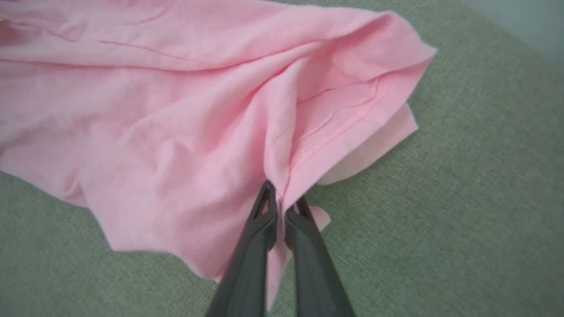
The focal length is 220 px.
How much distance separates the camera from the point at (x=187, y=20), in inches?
around 5.5 in
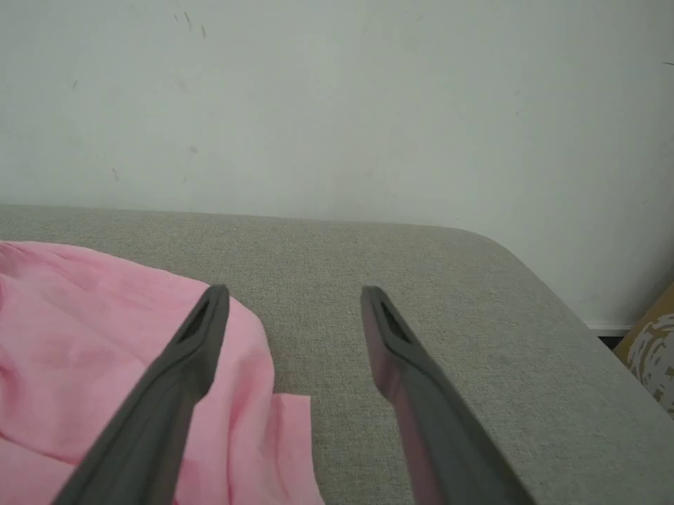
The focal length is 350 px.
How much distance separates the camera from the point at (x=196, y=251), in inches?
around 12.9 in
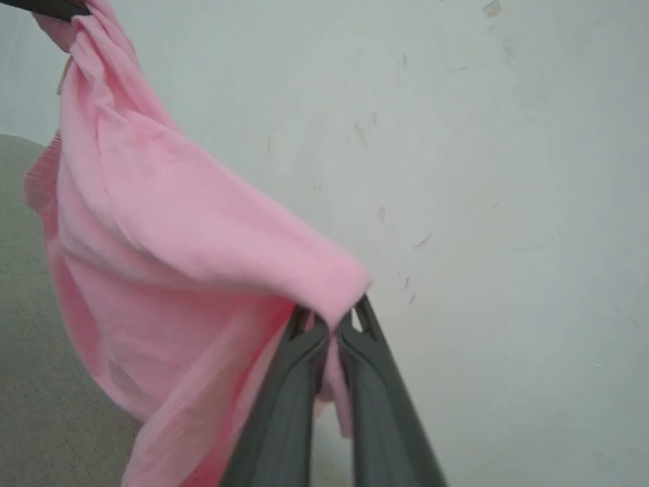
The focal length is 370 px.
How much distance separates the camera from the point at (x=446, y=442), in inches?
around 18.0 in
